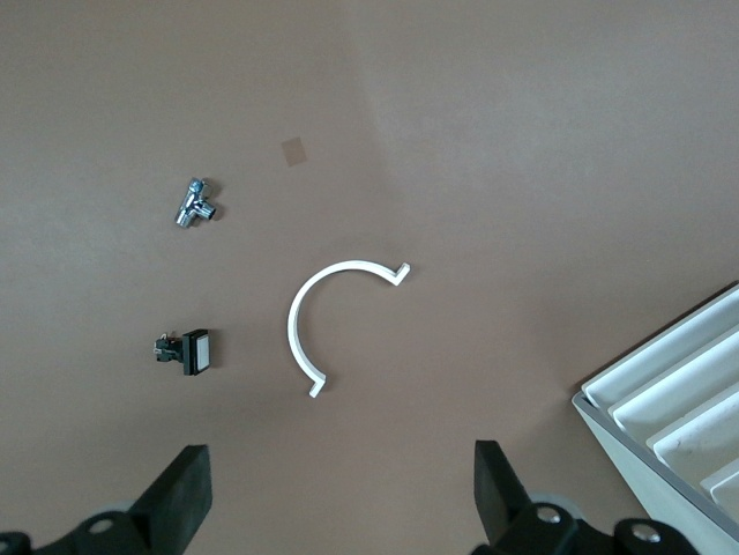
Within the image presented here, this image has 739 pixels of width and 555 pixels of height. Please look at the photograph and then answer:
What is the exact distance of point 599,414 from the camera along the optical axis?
20.32 inches

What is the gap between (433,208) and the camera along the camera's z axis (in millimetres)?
538

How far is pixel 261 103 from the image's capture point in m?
0.52

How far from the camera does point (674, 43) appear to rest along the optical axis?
0.52 meters

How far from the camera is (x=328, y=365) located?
0.56 m

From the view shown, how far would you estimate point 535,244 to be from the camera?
545 mm

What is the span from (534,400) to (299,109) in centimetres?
46.0

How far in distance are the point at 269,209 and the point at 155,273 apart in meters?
0.16

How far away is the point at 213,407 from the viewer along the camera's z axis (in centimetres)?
56.2

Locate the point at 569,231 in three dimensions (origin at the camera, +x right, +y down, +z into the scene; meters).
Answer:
(0.240, -0.062, 0.544)

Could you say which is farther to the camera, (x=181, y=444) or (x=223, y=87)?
(x=181, y=444)

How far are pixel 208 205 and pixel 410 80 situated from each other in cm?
27.7

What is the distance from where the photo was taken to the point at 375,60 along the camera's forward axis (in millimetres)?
516

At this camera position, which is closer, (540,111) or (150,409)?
(540,111)

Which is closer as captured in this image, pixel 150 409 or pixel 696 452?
pixel 696 452

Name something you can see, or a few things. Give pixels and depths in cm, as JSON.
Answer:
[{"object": "cabinet", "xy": [681, 392], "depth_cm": 48.6}]

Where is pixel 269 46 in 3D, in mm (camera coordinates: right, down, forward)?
(-119, -272, 513)

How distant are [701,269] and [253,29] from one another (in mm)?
613
